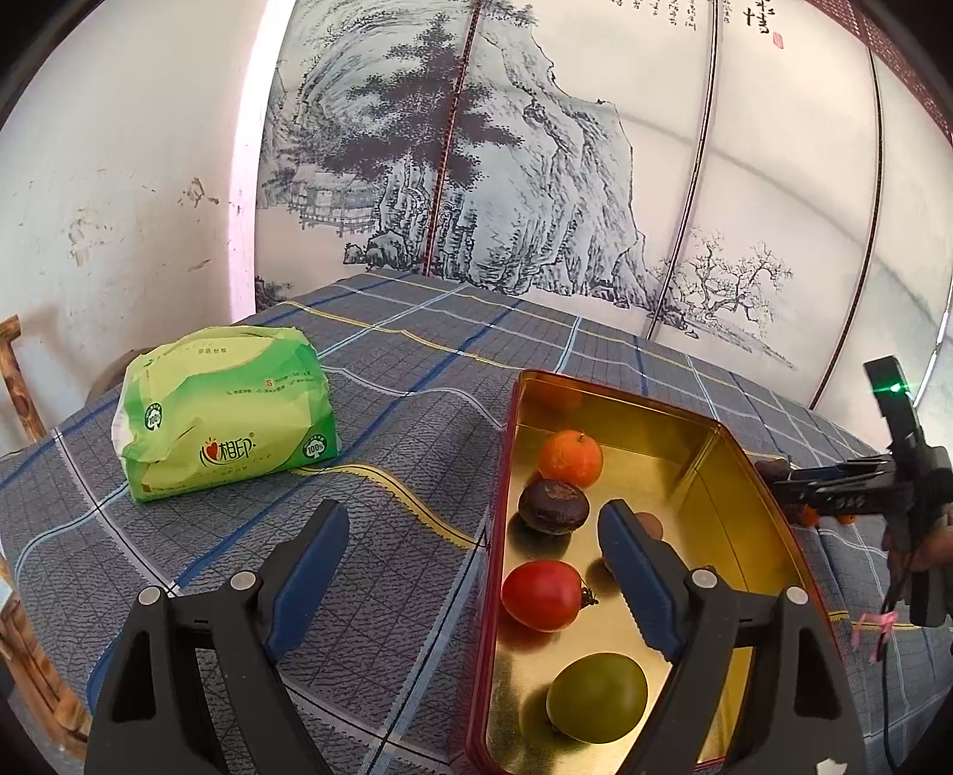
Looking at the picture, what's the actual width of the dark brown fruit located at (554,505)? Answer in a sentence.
The estimated width of the dark brown fruit located at (554,505) is 0.038 meters.

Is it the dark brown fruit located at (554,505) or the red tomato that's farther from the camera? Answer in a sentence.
Between the dark brown fruit located at (554,505) and the red tomato, the more distant from the lens is the dark brown fruit.

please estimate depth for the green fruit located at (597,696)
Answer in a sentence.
The estimated depth of the green fruit located at (597,696) from the camera is 0.089 meters.

